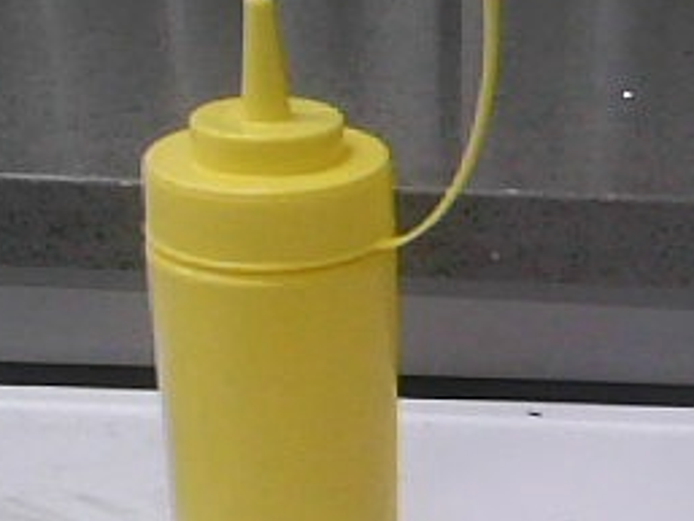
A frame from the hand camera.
Which has the larger distance to the camera, the spot at pixel (306, 344) or the spot at pixel (622, 222)? Answer: the spot at pixel (622, 222)
Which has the larger distance to the camera, the spot at pixel (63, 381) or the spot at pixel (630, 203)? Answer: the spot at pixel (63, 381)
What is the distance between the camera and the spot at pixel (487, 160)? Answer: 0.564 metres
